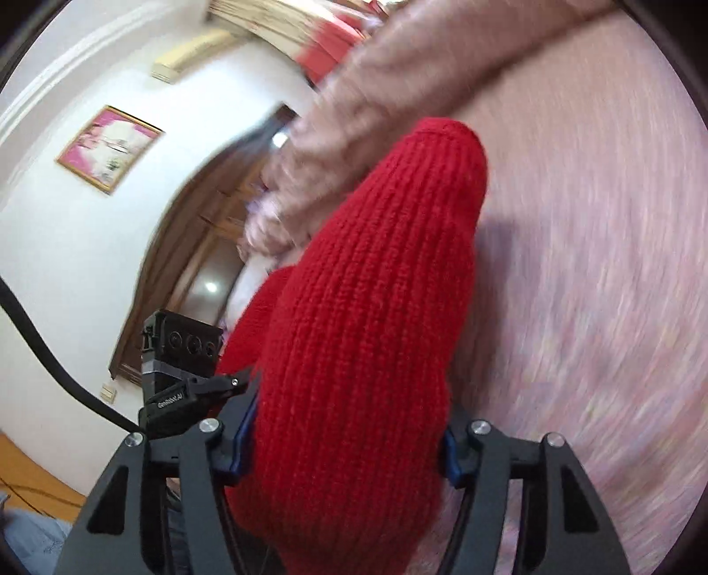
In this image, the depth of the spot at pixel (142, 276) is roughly 44 inches.
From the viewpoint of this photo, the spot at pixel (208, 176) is 52 inches away.
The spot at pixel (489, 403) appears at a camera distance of 5 inches.
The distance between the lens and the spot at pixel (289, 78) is 67 inches.
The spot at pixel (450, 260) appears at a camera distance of 4 inches.
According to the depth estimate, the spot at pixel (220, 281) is 50 inches from the camera.
